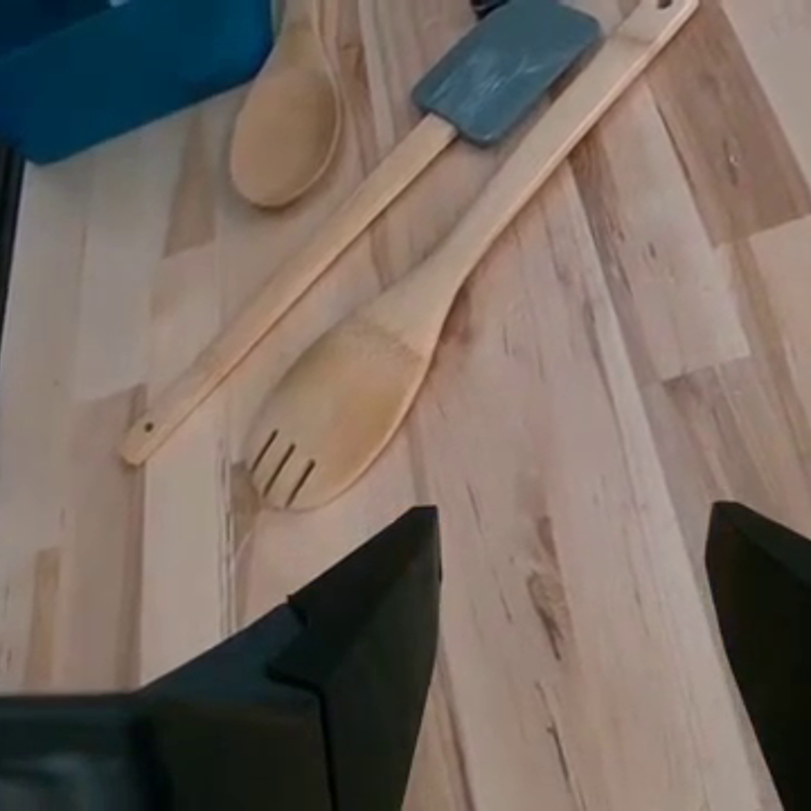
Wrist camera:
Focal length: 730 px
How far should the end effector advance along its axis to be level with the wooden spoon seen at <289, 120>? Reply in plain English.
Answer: The approach-axis offset between the TCP and the wooden spoon seen at <289, 120> is 31.7cm.
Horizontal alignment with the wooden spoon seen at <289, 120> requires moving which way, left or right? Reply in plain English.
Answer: In the photo, the wooden spoon seen at <289, 120> is found to the left of the gripper.
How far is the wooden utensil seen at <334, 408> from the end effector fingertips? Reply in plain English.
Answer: The Euclidean distance from the gripper fingertips to the wooden utensil seen at <334, 408> is 21.2cm.
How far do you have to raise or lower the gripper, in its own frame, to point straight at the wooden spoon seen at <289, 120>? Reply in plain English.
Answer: The gripper's vertical error to the wooden spoon seen at <289, 120>, expressed in its own frame, is 6.0cm up.
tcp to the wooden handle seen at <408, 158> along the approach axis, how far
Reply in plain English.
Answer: To be level with the wooden handle seen at <408, 158>, the gripper must still advance 27.3cm.
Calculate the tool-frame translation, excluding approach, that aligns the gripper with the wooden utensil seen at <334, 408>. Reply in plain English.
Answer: The in-plane displacement from the gripper axis to the wooden utensil seen at <334, 408> amounts to 8.7cm to the left and 5.3cm down.
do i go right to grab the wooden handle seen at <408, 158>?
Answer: nope
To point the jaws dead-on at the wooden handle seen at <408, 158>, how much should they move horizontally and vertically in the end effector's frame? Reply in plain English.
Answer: To center the wooden handle seen at <408, 158> on the tool axis, the gripper moves 6.4cm to the left and 4.2cm up.
